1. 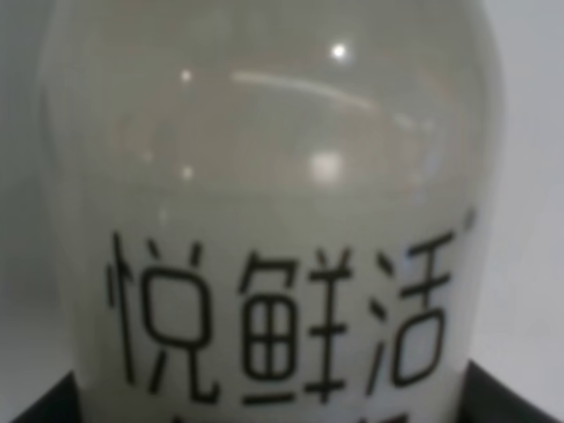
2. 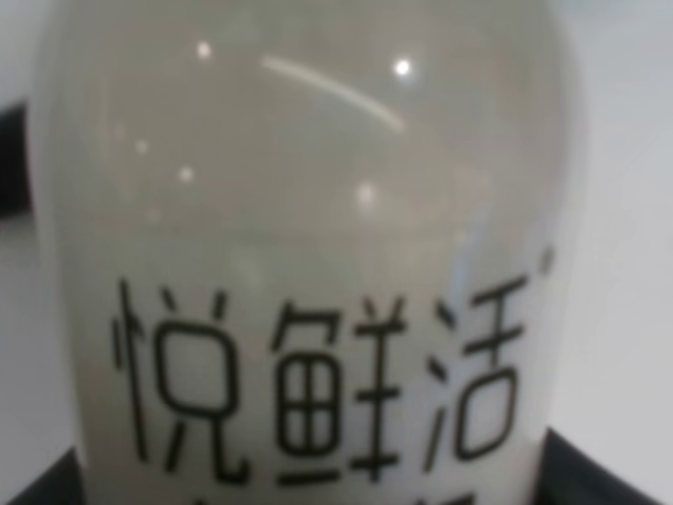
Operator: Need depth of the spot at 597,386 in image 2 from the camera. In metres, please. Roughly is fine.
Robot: The depth is 0.27 metres.
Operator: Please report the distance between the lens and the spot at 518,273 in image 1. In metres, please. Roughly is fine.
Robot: Roughly 0.18 metres.
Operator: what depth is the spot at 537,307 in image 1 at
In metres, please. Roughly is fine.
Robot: I'd estimate 0.18 metres.
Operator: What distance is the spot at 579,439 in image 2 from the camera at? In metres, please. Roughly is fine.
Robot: About 0.26 metres from the camera.
